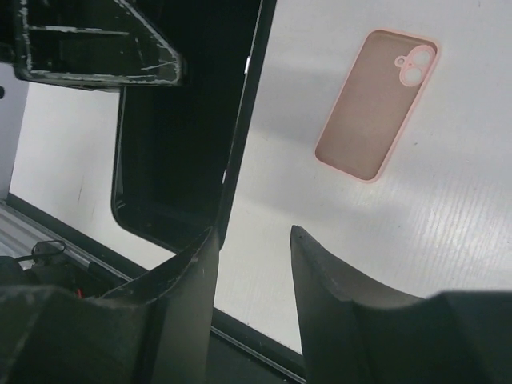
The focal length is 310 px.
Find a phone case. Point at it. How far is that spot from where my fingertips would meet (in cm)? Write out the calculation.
Where the fingertips would meet: at (254, 233), depth: about 14.9 cm
Phone case: at (378, 105), depth: about 32.1 cm
Forward = object depth - fingertip depth = 32.1 - 14.9 = 17.2 cm
Right of the fingertips: about 12.6 cm
Down from the fingertips: about -11.2 cm
Total distance = sqrt(forward^2 + right^2 + down^2) = sqrt(17.2^2 + 12.6^2 + (-11.2)^2) = 24.1 cm
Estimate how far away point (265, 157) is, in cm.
37.5
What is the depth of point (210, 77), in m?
0.15
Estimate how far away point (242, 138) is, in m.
0.15
